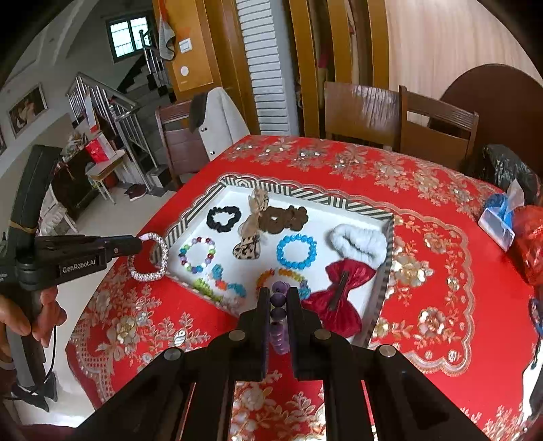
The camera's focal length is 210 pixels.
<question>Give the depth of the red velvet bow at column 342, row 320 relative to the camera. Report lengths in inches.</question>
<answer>Roughly 8.7in.</answer>
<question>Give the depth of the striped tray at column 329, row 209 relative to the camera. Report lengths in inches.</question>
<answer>Roughly 13.6in.</answer>
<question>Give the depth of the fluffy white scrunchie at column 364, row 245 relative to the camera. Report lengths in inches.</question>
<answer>Roughly 10.2in.</answer>
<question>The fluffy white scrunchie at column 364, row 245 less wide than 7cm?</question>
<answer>yes</answer>
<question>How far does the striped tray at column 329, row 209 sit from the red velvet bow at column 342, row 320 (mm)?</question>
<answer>The distance is about 192mm.</answer>
